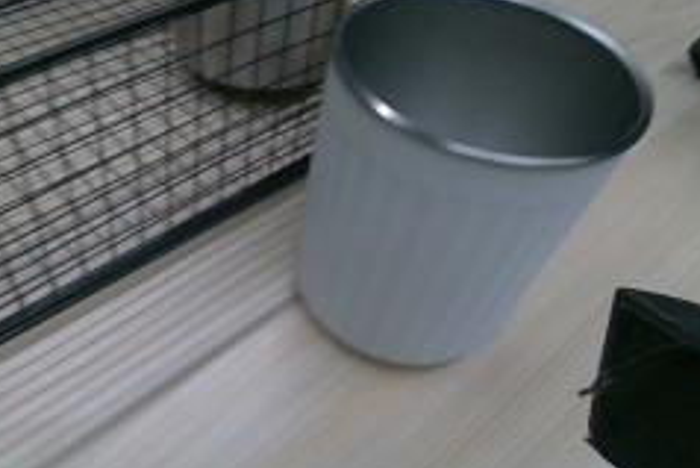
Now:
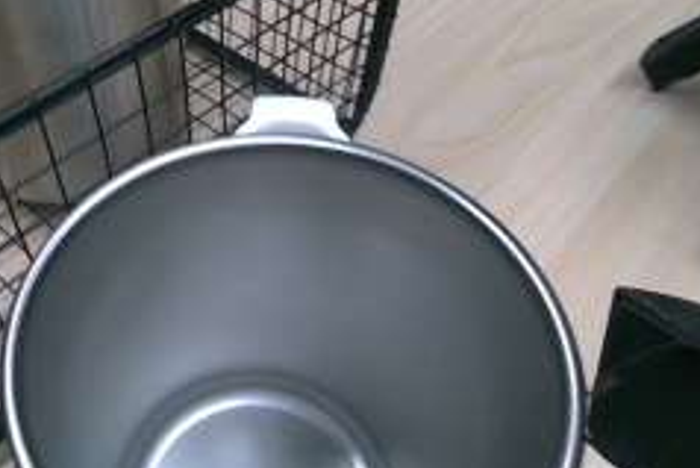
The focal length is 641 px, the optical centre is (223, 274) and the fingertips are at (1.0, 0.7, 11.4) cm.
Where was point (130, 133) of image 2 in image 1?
[303, 22]
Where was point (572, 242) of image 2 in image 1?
[624, 165]
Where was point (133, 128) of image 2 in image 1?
[305, 17]
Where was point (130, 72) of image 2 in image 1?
out of view
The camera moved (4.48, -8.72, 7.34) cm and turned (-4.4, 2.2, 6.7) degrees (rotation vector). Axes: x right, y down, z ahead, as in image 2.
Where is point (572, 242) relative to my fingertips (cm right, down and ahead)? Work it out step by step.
In image 1: (624, 165)
Lens distortion: small
Corrected for the turn = (624, 165) rotated by (4.4, -2.2, -6.7) degrees = (580, 72)
Disparity in y = 72 - 242 = -170 px
Pixels from centre = 72 - 274 = -202 px
Depth = (focal length * move down - pixels from centre * move ahead) / disparity = (641 * (-8.72) - (-202) * 7.34) / (-170) = (-5589.52 - (-1482.68)) / (-170) = -4106.84 / (-170) = 24.2 cm
Right of the camera = (x - centre x) * depth / focal length = (572 - 223) * 24.2 / 641 = 13.2 cm
Down from the camera = (y - centre y) * depth / focal length = (242 - 274) * 24.2 / 641 = -1.2 cm
From the fingertips = (right, down, depth) - fingertips = (13.2, -1.2, 24.2) - (1.0, 0.7, 11.4) = (12.2, -1.9, 12.8) cm
Is that point where the fingertips would close? no
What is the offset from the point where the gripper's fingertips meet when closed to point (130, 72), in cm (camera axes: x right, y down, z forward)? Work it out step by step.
In image 1: out of view, so can't triangulate
Depth by eye ~ 19.7 cm
Right of the camera = (x - centre x) * depth / focal length = (130 - 223) * 19.7 / 641 = -2.9 cm
Down from the camera = (y - centre y) * depth / focal length = (72 - 274) * 19.7 / 641 = -6.2 cm
From the fingertips = (right, down, depth) - fingertips = (-2.9, -6.2, 19.7) - (1.0, 0.7, 11.4) = (-3.9, -6.9, 8.3) cm
Is that point where the fingertips would close? no
